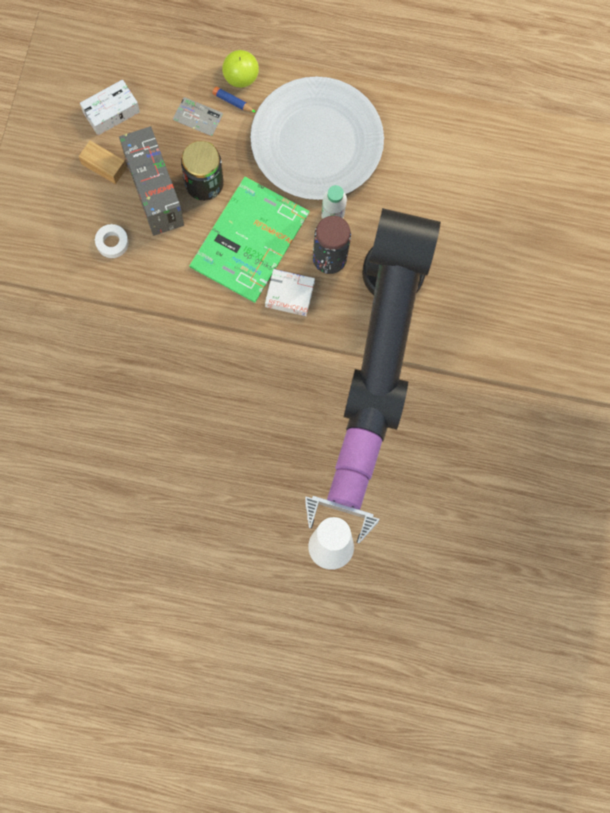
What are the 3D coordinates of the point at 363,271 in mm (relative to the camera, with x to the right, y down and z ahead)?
(110, -255, 2105)

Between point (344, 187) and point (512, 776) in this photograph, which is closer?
point (344, 187)

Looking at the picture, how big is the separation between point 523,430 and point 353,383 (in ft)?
3.134

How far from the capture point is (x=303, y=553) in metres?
2.706

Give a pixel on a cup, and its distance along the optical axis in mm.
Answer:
[331,544], 1857 mm

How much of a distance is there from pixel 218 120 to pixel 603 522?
4.446ft

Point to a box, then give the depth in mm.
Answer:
(152, 180), 2060 mm

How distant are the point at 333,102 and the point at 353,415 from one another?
0.662m

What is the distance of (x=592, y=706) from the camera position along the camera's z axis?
2.643 meters

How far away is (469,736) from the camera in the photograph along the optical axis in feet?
8.599

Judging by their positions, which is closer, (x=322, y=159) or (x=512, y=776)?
(x=322, y=159)

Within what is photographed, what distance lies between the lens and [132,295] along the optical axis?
6.930ft

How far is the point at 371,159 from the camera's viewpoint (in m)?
2.167

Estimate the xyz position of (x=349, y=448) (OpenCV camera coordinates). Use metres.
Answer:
(0.078, 0.074, 1.938)

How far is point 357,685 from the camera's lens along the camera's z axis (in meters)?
2.640

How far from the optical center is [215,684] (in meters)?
2.632

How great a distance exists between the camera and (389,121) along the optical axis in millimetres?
2206

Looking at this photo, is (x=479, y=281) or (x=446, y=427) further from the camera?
(x=446, y=427)

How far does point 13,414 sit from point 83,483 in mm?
250
